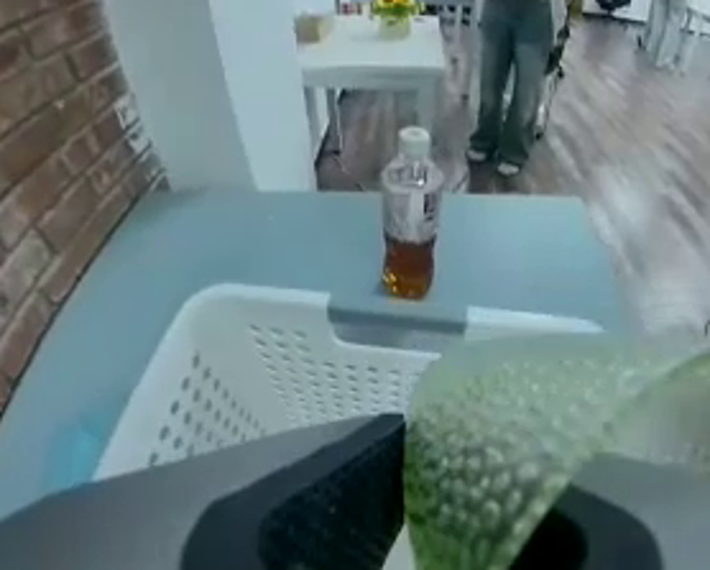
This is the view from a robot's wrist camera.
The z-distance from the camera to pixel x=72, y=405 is 429mm.
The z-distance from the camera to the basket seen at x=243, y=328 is 254mm.
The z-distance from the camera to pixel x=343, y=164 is 2076mm.
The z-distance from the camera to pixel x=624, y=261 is 1469mm.
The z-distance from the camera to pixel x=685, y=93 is 2648mm.
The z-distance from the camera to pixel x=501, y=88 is 1698mm.
